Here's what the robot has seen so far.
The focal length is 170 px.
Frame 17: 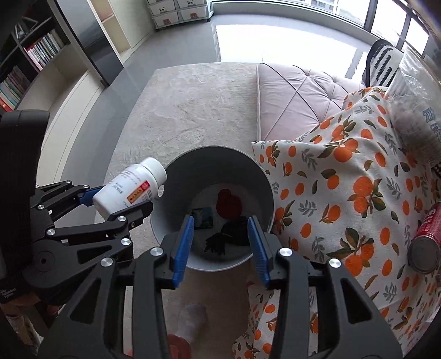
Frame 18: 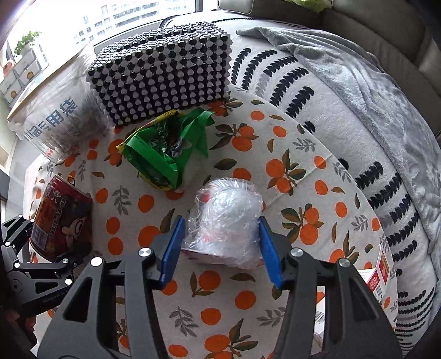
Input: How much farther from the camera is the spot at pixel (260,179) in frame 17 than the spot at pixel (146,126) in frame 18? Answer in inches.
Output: 7.2 inches.
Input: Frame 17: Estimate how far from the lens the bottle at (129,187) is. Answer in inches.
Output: Approximately 5.6 inches.
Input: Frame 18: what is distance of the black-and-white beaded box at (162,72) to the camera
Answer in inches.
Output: Approximately 6.7 inches.
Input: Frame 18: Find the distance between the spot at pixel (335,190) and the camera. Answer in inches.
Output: Approximately 7.3 inches.
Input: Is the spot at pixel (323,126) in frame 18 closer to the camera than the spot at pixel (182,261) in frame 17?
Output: No.
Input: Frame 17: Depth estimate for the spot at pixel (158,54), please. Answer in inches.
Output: Approximately 42.5 inches.
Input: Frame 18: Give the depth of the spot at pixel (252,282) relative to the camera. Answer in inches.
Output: Approximately 5.5 inches.
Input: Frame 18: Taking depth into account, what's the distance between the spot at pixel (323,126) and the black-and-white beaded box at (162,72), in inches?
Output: Approximately 10.7 inches.
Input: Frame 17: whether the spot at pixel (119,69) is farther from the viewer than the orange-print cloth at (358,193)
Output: Yes.
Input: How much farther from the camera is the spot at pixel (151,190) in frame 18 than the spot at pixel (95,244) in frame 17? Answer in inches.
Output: 4.0 inches.
